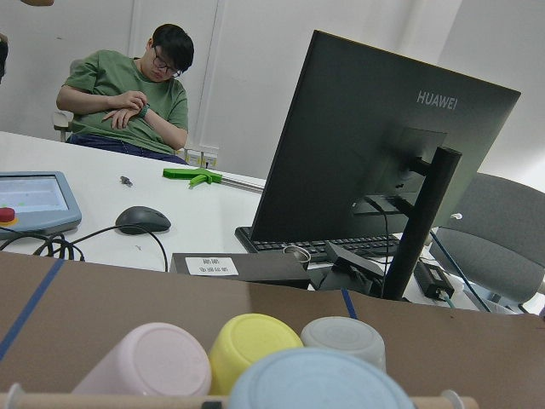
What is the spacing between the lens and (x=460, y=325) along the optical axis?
60.3 centimetres

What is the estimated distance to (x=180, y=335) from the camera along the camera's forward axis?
0.238 m

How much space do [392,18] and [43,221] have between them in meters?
1.848

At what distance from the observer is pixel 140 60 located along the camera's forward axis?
179.7 cm

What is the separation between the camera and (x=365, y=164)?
63.3 centimetres

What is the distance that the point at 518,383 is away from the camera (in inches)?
20.22

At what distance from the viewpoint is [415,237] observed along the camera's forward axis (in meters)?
0.665

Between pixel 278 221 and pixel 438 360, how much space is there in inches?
11.48

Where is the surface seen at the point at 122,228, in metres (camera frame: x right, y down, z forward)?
(-0.300, 0.051, 0.782)

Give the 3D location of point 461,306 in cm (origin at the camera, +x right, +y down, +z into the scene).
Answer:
(40.4, 22.2, 84.7)

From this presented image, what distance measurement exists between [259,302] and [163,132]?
1.365 metres

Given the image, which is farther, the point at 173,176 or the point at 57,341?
the point at 173,176

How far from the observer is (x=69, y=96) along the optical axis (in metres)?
1.621

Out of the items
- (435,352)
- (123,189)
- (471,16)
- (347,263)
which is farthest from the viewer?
(471,16)

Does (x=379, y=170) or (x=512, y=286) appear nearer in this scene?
(x=379, y=170)

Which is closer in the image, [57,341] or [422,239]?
[57,341]

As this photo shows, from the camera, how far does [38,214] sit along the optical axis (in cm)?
72.1

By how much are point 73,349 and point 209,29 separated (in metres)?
2.077

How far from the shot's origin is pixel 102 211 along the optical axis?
0.843 m

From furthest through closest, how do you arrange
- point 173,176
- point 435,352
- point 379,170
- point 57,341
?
point 173,176 > point 379,170 > point 435,352 > point 57,341

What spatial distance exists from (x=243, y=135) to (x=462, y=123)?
183.0 centimetres

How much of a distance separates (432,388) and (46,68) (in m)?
2.378

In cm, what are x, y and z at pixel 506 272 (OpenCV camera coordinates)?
(88.5, 26.2, 149.5)
